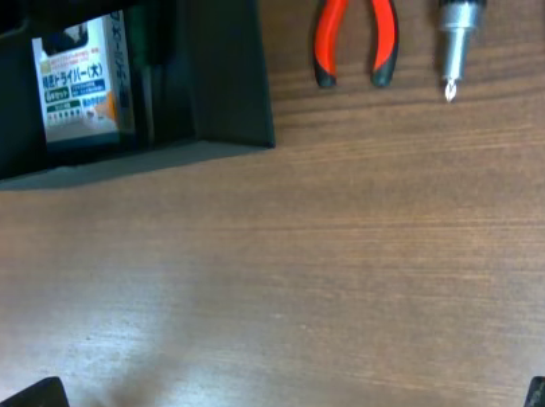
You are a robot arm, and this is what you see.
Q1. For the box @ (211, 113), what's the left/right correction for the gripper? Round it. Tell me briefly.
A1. Should be 0.05 m to the left.

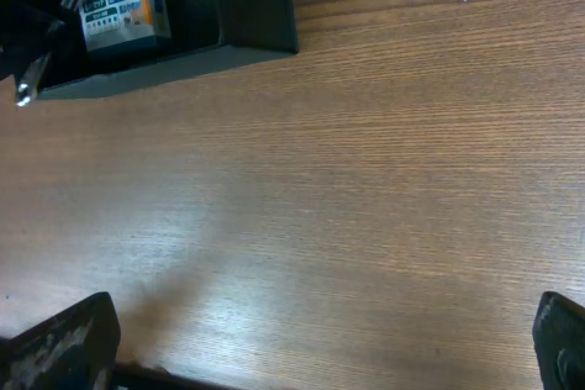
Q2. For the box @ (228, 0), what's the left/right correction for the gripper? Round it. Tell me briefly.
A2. Should be 0.06 m to the left.

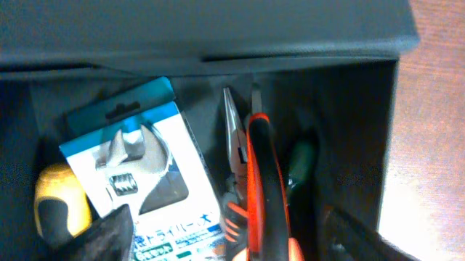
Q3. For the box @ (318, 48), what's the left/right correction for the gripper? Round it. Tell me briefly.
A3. Should be 0.03 m to the right.

